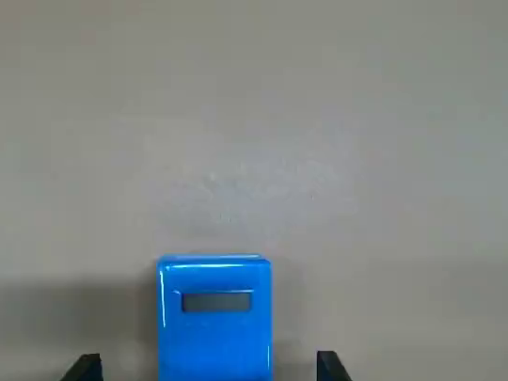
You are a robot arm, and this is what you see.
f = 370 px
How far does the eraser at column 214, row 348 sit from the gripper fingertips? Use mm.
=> 4 millimeters
